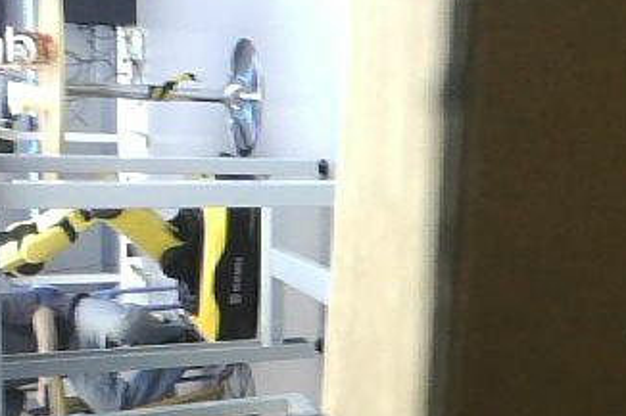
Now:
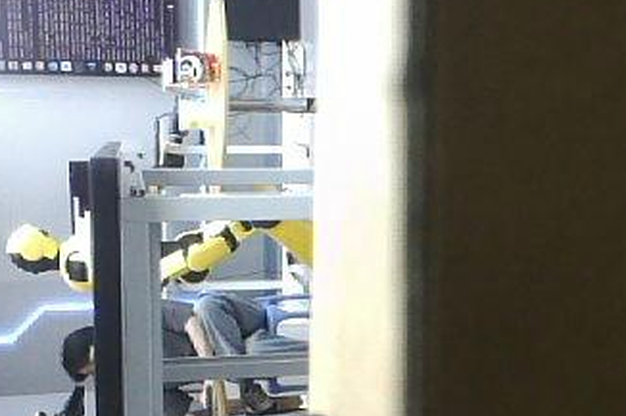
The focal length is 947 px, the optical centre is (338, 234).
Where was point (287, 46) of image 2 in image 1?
[122, 31]
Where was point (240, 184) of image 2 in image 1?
[78, 172]
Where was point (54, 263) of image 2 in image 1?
out of view
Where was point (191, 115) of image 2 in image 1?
[22, 99]
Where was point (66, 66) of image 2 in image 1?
out of view
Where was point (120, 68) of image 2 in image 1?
out of view
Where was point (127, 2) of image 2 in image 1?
out of view
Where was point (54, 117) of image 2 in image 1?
out of view
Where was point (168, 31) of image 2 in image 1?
out of view
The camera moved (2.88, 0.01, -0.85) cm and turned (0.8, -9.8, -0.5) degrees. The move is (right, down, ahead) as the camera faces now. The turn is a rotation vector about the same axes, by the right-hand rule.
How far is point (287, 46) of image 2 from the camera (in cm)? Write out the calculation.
Same point in image 1: (122, 31)
Lens distortion: small
Without the rotation = (122, 31) rotated by (-0.8, 9.8, 0.5) degrees = (290, 48)
Shift in x = 290 - 287 = 3 px, too small to triangulate
Depth ≈ 557.6 cm
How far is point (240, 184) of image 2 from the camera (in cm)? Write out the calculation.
Same point in image 1: (78, 172)
Lens distortion: small
Without the rotation = (78, 172) rotated by (-0.8, 9.8, 0.5) degrees = (247, 186)
Shift in x = 247 - 240 = 7 px, too small to triangulate
Depth ≈ 202.4 cm
